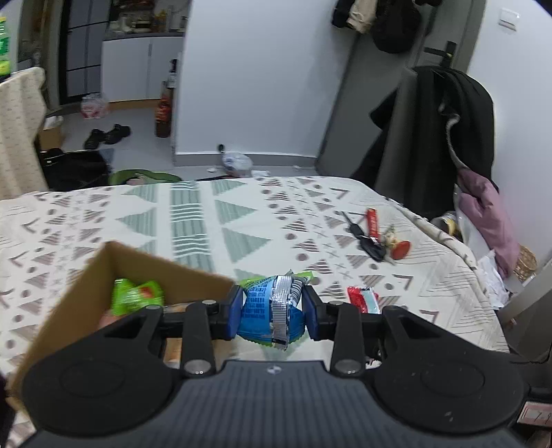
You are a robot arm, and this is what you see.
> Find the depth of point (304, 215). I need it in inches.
around 19.0 inches
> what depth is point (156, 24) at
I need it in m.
around 1.789 metres
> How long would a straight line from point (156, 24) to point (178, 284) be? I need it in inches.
around 112.8 inches
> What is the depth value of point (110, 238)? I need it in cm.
around 35.3 centimetres
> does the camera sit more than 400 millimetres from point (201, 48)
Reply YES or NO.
YES
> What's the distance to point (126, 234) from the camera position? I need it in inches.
around 14.5 inches
